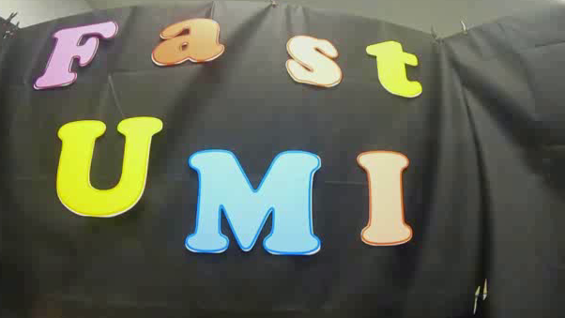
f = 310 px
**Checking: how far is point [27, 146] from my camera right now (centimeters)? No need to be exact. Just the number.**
73

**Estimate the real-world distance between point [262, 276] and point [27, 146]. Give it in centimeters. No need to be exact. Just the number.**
86

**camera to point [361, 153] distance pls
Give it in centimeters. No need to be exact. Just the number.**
89

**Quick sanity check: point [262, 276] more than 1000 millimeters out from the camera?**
No.

